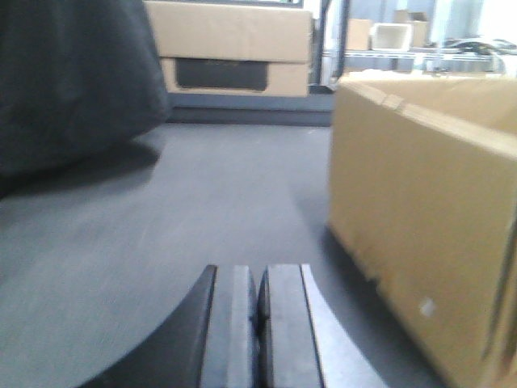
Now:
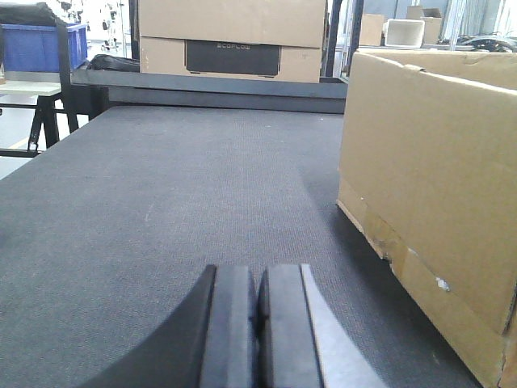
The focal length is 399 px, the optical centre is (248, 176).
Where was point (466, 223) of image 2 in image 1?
[444, 252]
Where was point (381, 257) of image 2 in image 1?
[368, 280]
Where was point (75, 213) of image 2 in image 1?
[71, 239]
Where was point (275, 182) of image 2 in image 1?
[265, 200]
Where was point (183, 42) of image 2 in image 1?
[173, 60]
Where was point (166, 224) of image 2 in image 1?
[160, 248]
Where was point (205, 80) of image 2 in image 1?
[195, 95]
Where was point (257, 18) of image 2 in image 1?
[245, 34]
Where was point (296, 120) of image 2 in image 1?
[286, 133]
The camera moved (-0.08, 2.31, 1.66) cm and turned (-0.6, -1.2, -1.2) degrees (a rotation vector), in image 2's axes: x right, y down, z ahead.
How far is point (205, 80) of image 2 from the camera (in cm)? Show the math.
In image 1: (195, 95)
Lens distortion: small
With the camera's turn undone = (195, 95) rotated by (0.6, 1.2, 1.2) degrees = (205, 90)
Disparity in y = 90 - 80 = 10 px
Pixels from centre = 90 - 176 = -86 px
Depth = (focal length × move down - pixels from centre × move ahead) / disparity = (399 × 2.31 - (-86) × 1.66) / 10 = (921.69 - (-142.76)) / 10 = 1064.45 / 10 = 106.4 cm
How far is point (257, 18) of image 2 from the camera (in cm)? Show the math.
In image 1: (245, 34)
Lens distortion: small
With the camera's turn undone = (245, 34) rotated by (0.6, 1.2, 1.2) degrees = (256, 29)
Disparity in y = 29 - 18 = 11 px
Pixels from centre = 29 - 176 = -147 px
Depth = (focal length × move down - pixels from centre × move ahead) / disparity = (399 × 2.31 - (-147) × 1.66) / 11 = (921.69 - (-244.02)) / 11 = 1165.71 / 11 = 106.0 cm
